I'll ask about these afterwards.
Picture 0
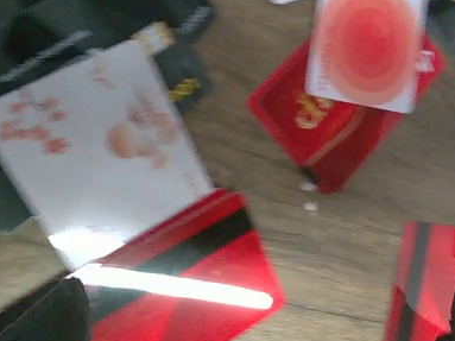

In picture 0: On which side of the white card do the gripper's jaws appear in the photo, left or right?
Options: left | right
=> right
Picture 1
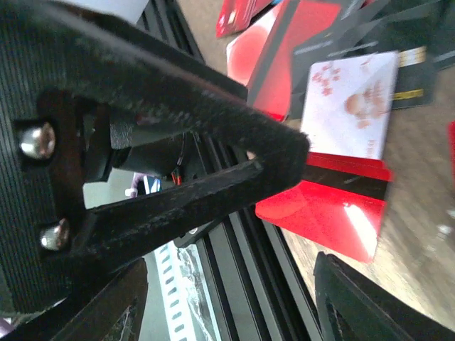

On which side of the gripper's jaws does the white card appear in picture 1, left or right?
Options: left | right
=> right
